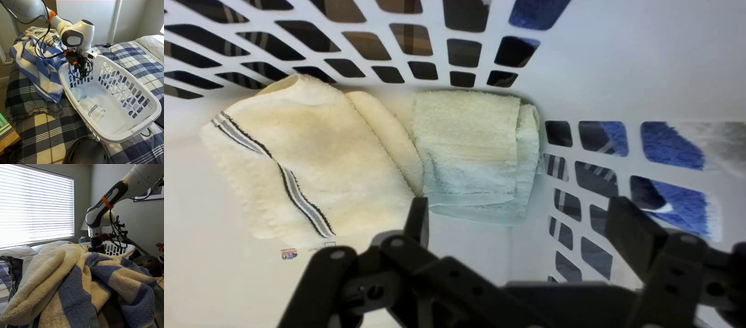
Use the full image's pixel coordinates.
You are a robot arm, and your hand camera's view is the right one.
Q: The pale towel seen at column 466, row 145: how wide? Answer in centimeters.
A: Around 12.0 cm, I'd say.
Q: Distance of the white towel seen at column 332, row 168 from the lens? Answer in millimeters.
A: It's roughly 310 mm from the lens.
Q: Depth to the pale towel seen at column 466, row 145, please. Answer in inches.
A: It's roughly 12.9 in from the lens.
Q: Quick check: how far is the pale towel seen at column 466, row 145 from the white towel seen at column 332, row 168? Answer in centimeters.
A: It comes to 12.8 cm.
